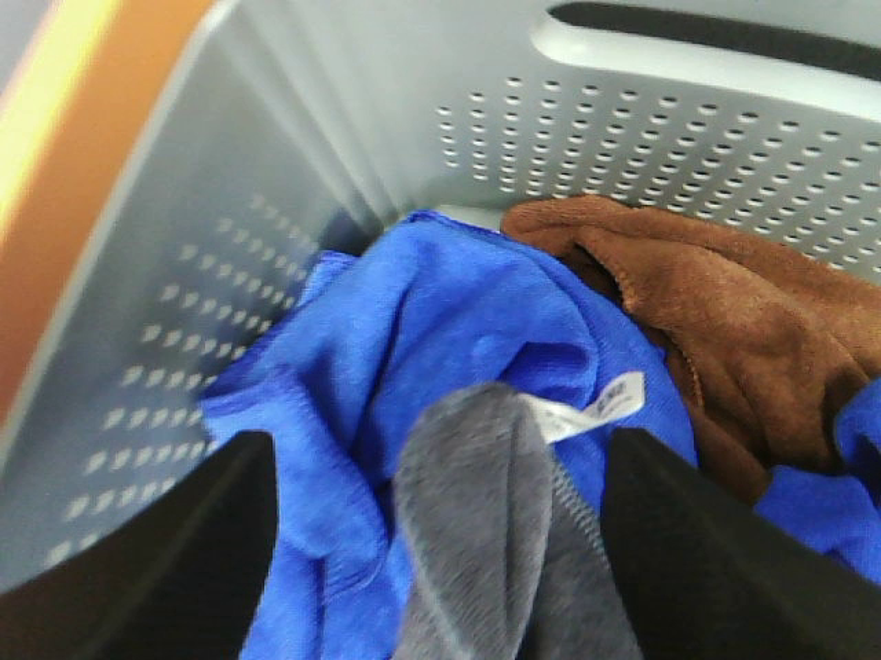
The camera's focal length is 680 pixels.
The distance from the camera to the towel seen at x=475, y=516 is 16 centimetres.
In the end effector frame, the vertical misalignment between the approach axis and the towel seen at x=475, y=516 is 3 centimetres down.
The blue cloth seen at x=441, y=316 sits 10 centimetres from the gripper's fingertips.
The Euclidean distance from the gripper fingertips to the brown cloth seen at x=716, y=303 is 16 centimetres.
The lateral move that lines the hand up with the towel seen at x=475, y=516 is 1 centimetre to the right.
